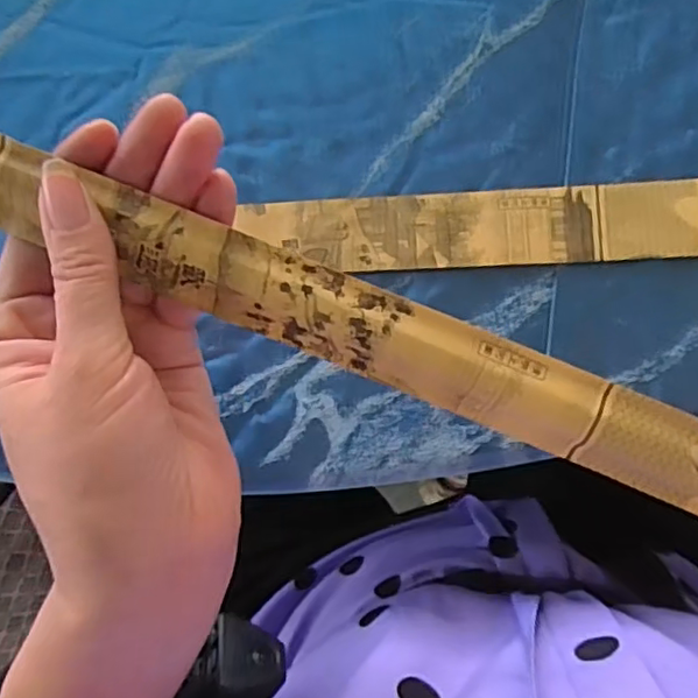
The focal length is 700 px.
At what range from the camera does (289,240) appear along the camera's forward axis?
286 mm

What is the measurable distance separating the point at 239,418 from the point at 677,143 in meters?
0.210

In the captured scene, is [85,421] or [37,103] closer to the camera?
[85,421]

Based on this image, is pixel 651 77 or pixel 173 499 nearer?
pixel 173 499

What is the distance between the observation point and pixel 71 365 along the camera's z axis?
7.23 inches

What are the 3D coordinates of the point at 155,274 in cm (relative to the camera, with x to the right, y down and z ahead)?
(-5.8, -2.3, 20.6)

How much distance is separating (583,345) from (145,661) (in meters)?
0.194

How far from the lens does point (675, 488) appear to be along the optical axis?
8.23 inches

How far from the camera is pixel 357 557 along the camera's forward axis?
0.440 m

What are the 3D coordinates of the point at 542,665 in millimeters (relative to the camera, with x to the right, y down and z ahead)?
(71, 117, 266)

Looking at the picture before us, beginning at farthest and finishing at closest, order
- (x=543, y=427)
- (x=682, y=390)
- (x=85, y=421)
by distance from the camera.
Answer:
(x=682, y=390) → (x=543, y=427) → (x=85, y=421)

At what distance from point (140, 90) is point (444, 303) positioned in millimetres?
165

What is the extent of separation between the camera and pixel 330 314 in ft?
0.660

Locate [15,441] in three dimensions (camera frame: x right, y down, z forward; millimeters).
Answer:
(-93, 26, 190)

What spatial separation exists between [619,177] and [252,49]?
0.542 ft

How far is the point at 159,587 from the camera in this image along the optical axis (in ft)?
0.637

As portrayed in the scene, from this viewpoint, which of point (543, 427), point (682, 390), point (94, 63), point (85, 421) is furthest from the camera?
point (94, 63)

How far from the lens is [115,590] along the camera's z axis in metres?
0.190

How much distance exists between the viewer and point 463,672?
27.2cm

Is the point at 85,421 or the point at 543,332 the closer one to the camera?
the point at 85,421

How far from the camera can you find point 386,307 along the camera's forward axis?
0.202 m

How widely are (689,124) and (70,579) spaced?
0.915 ft

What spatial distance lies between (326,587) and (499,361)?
27.3 centimetres
